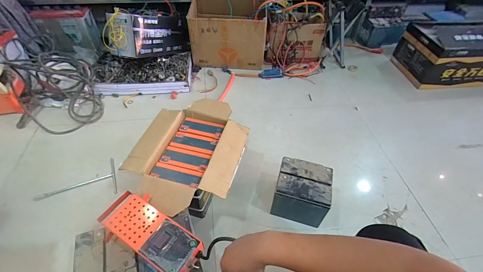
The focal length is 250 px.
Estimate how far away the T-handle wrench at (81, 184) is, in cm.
97.6
